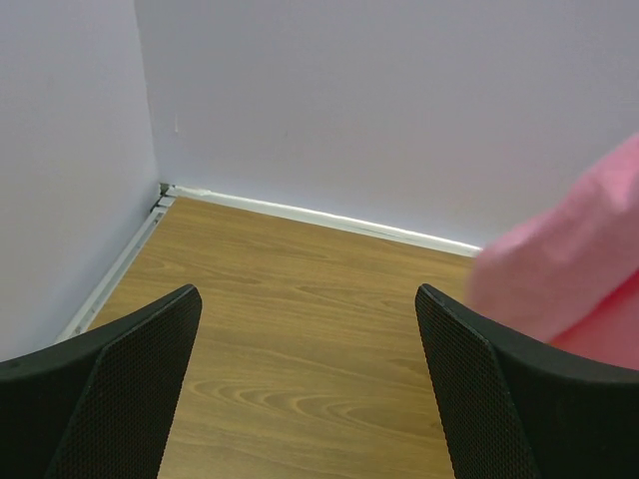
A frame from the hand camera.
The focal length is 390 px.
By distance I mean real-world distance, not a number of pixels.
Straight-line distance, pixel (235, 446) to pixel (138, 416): three hundred twenty-eight millimetres.
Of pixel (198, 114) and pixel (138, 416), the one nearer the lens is pixel (138, 416).
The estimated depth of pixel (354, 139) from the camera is five hundred ninety-six millimetres.
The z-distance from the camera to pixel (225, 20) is five hundred seven millimetres.
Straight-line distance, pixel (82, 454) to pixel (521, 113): six hundred eight millimetres.
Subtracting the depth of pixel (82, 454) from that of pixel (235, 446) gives three hundred eight millimetres.
